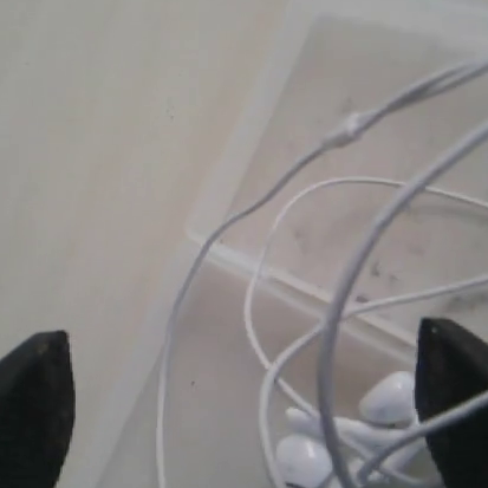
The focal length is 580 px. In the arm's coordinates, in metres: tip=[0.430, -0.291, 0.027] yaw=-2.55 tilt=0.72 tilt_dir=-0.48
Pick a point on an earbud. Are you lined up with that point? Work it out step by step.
Earbud: pixel (303, 460)
Where the gripper would land, going straight down: (313, 366)
Error right in the image ≈ -0.003 m
Error up in the image ≈ -0.024 m
Image right, in the arm's axes = (cos(yaw), sin(yaw)) = (cos(-2.55), sin(-2.55)) = (-0.830, -0.558)
Image up, in the arm's axes = (-sin(yaw), cos(yaw)) = (0.558, -0.830)
Move = error right × image right + error up × image up = -0.003 × (-0.830, -0.558) + (-0.024) × (0.558, -0.830) = (-0.011, 0.022) m
New position = tip + move = (0.430, -0.291) + (-0.011, 0.022) = (0.419, -0.269) m
Distance to move = √((-0.011)² + 0.022²) = 0.025 m
Lined up (within 0.02 m)? 0.025 ≥ 0.02, so no
